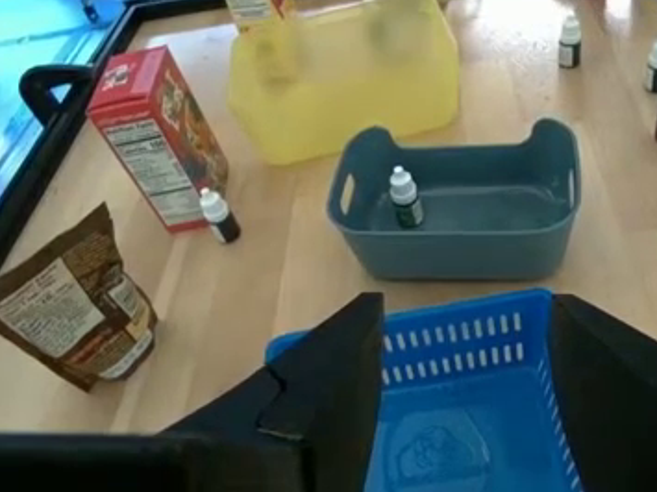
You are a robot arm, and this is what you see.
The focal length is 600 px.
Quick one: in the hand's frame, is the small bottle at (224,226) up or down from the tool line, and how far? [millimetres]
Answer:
down 104 mm
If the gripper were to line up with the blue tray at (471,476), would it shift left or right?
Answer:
right
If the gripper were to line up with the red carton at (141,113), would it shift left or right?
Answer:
left
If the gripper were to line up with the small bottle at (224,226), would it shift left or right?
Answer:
left
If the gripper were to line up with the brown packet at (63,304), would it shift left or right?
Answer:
left
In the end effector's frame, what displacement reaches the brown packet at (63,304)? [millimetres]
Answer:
left 207 mm, down 108 mm, forward 203 mm
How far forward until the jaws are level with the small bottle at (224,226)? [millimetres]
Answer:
approx. 317 mm
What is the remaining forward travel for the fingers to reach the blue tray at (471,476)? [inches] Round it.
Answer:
approx. 6 in
